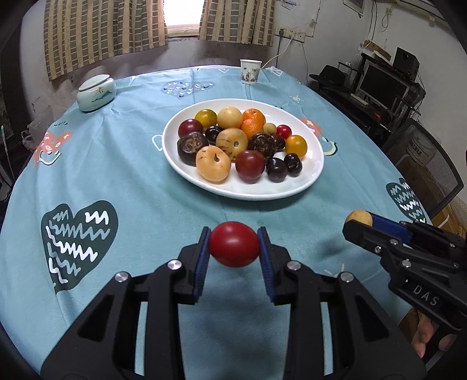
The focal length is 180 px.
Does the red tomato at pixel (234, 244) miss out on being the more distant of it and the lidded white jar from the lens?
yes

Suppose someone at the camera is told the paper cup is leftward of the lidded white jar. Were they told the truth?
no

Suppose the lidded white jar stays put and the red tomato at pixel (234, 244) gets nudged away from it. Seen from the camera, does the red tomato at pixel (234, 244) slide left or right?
right

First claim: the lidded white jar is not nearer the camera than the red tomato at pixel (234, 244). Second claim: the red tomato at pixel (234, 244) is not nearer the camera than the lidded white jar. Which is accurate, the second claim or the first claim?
the first claim

